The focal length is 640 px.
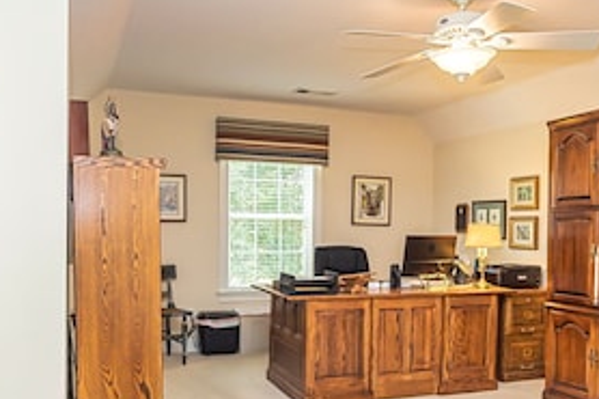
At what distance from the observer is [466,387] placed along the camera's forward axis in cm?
462

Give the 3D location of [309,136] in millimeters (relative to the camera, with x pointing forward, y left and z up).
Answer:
(6600, -106, 617)

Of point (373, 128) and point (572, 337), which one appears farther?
point (373, 128)

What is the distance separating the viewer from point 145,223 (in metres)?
2.88

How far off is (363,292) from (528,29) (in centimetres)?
204

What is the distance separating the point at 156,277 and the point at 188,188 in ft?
11.2

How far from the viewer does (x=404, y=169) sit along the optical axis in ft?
23.2

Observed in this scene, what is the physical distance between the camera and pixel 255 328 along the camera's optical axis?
6390 mm

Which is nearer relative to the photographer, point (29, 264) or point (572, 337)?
point (29, 264)

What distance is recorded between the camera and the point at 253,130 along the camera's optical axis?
6.40m

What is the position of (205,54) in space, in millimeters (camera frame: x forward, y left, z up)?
(4823, 685, 1044)

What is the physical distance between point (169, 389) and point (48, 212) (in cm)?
255

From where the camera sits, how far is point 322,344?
4.32 meters

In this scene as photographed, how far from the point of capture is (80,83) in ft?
16.3

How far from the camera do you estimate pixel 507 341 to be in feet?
16.3

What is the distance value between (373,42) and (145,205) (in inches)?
86.6

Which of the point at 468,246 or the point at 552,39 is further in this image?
the point at 468,246

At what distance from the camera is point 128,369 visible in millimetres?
2831

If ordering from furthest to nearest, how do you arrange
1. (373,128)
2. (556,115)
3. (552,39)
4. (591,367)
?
1. (373,128)
2. (556,115)
3. (591,367)
4. (552,39)

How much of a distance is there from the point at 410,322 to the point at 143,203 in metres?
2.39

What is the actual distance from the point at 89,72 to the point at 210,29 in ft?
3.68

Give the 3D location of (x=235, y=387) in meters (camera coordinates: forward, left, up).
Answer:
(4.79, 0.48, -1.44)

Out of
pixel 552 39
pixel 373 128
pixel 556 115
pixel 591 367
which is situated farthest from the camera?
pixel 373 128
